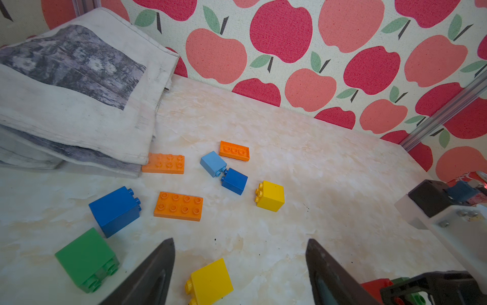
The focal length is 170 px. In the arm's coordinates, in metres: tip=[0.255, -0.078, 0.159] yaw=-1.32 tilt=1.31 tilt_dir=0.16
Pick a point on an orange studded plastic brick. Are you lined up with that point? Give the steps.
Orange studded plastic brick: at (232, 150)
Where the gripper would land if lowered vertically: (200, 292)
Offset right in the image ~ 0.029 m
Offset up in the image ~ 0.224 m
Image right, in the arm's axes = (cos(yaw), sin(yaw)) = (cos(-1.32), sin(-1.32)) = (0.248, -0.969)
Image up, in the arm's axes = (-sin(yaw), cos(yaw)) = (0.969, 0.248)
Move = offset right * image right + offset up * image up = 0.029 * (0.248, -0.969) + 0.224 * (0.969, 0.248) = (0.224, 0.027) m
New position = tip + move = (0.255, -0.078) + (0.224, 0.027) = (0.479, -0.051) m
Length of the move = sqrt(0.224**2 + 0.027**2) = 0.226 m
Lined up (within 0.02 m)? 0.226 >= 0.02, so no
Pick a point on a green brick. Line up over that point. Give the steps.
Green brick: at (87, 258)
Where the gripper would land if lowered vertically: (200, 292)
Offset right in the image ~ -0.112 m
Offset up in the image ~ 0.016 m
Image right, in the arm's axes = (cos(yaw), sin(yaw)) = (cos(-1.32), sin(-1.32)) = (0.248, -0.969)
Image up, in the arm's axes = (-sin(yaw), cos(yaw)) = (0.969, 0.248)
Move = offset right * image right + offset up * image up = -0.112 * (0.248, -0.969) + 0.016 * (0.969, 0.248) = (-0.012, 0.112) m
New position = tip + move = (0.255, -0.078) + (-0.012, 0.112) = (0.243, 0.034) m
Length of the move = sqrt((-0.012)**2 + 0.112**2) = 0.113 m
Lined up before moving (within 0.02 m)? 0.113 >= 0.02, so no
